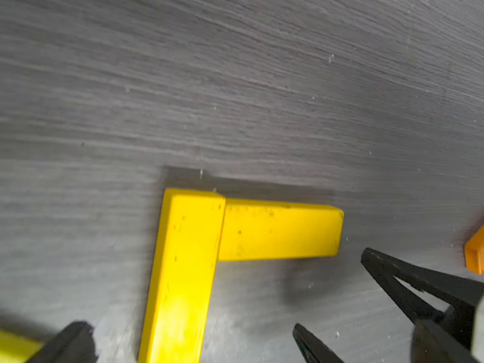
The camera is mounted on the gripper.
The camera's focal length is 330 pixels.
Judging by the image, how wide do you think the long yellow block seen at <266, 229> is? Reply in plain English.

I'd say 3.2 cm.

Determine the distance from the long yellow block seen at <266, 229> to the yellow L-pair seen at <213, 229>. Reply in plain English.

They're about 3.4 cm apart.

